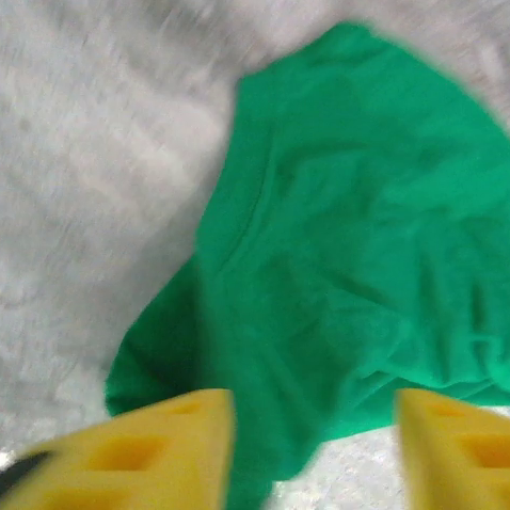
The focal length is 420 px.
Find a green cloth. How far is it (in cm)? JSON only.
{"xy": [381, 253], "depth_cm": 25.2}
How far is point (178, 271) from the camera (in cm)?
20.3
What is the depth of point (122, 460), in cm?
7.1
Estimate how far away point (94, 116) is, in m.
0.182
